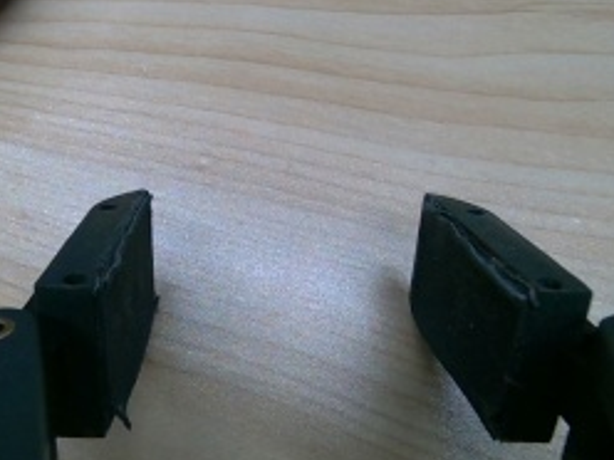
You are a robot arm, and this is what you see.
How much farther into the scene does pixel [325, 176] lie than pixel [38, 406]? 7.3 centimetres
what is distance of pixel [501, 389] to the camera 6.9 centimetres
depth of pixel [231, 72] 13.6 centimetres
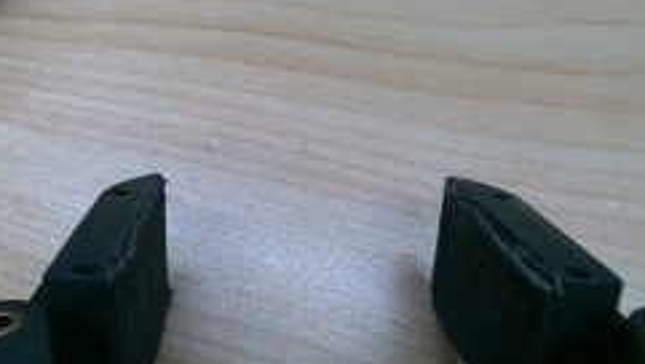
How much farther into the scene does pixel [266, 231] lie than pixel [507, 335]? 4.3 centimetres
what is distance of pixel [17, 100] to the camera 12.4 centimetres
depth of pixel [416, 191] 12.3 centimetres
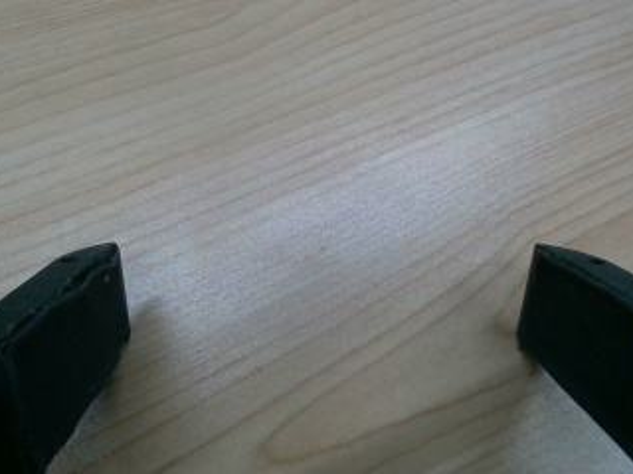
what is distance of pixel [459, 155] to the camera 12.6 centimetres
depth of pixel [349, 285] 10.6 centimetres
